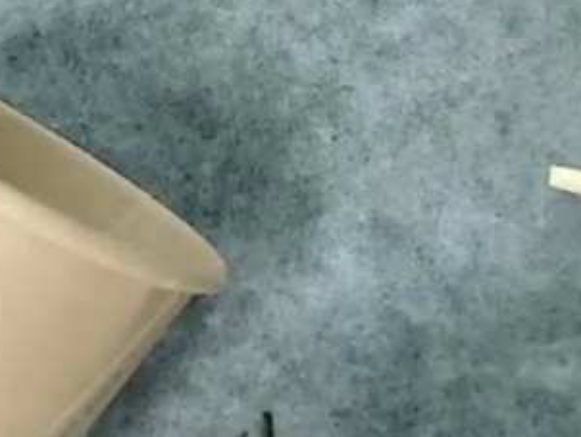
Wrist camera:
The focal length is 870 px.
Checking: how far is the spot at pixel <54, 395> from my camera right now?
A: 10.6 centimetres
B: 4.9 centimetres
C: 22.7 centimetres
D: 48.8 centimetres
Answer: A
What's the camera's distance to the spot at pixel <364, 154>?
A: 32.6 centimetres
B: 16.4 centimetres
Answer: B
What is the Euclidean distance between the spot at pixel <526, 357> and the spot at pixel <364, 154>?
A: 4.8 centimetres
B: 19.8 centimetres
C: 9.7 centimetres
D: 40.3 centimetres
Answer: A
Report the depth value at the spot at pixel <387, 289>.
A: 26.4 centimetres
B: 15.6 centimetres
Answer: B
